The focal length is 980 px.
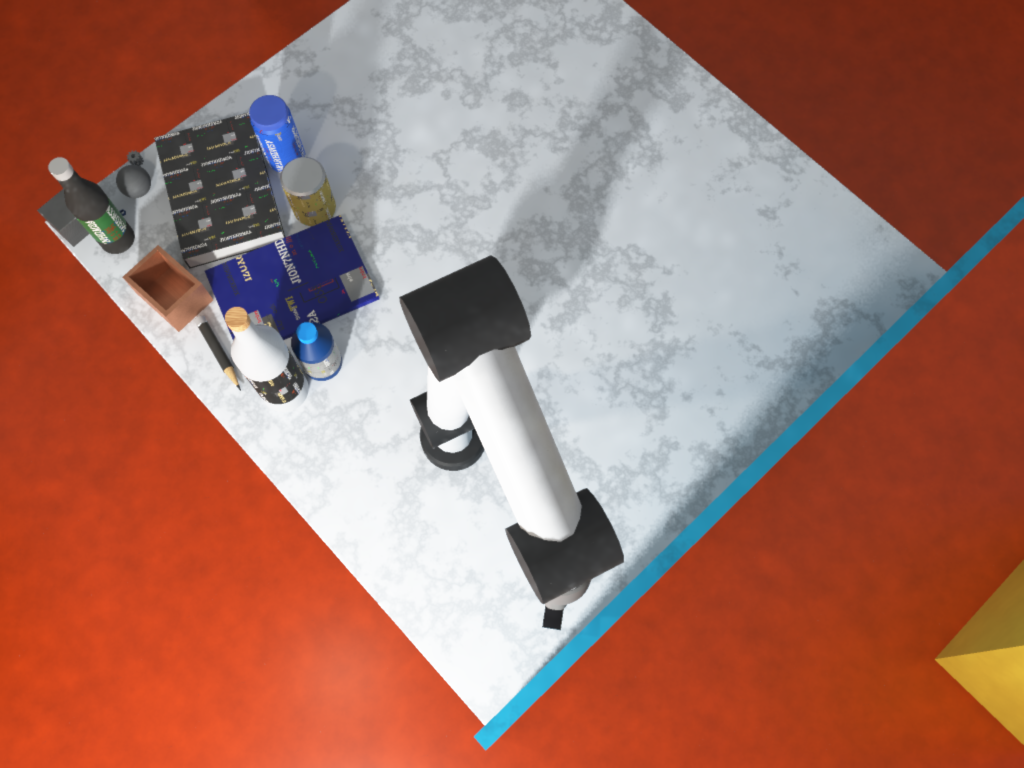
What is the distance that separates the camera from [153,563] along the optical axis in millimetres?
2190

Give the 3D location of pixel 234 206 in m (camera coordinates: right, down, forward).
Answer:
(-0.472, -0.302, 1.661)

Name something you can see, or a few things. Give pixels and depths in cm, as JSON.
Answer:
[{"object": "ball", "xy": [133, 181], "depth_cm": 165.9}]

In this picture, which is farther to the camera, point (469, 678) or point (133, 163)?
point (133, 163)

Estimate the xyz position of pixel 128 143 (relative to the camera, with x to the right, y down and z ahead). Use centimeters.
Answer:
(-100.0, -62.7, 254.9)

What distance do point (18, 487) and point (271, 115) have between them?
1.198 m

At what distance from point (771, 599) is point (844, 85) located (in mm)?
1385

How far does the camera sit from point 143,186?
1672mm

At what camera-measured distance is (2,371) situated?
2341 mm

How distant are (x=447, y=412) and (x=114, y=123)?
1.818m

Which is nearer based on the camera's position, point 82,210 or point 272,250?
point 82,210

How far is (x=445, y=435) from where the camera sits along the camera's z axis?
1391 millimetres

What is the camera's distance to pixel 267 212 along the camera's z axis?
1657 mm

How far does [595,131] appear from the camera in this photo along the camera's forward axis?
1.752m

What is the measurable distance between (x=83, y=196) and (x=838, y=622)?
1.725 metres

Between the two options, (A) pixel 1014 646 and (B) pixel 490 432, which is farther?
(A) pixel 1014 646

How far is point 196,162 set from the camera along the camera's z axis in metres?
1.690

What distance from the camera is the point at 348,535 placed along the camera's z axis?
4.961ft
